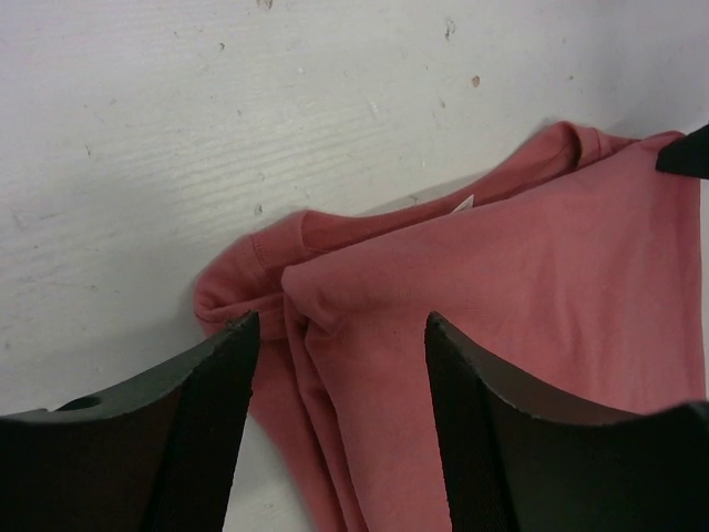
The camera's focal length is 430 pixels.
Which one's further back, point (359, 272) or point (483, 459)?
point (359, 272)

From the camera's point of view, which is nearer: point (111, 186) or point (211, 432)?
point (211, 432)

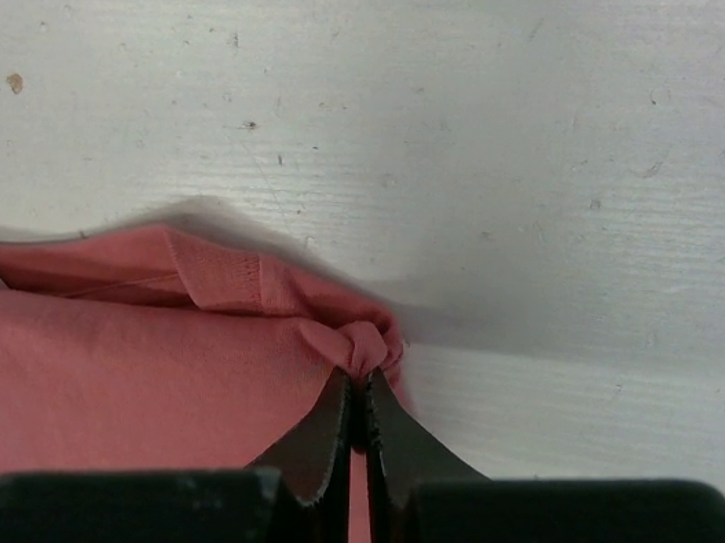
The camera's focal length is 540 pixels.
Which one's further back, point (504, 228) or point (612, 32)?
point (504, 228)

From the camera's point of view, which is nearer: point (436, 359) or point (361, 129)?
point (361, 129)

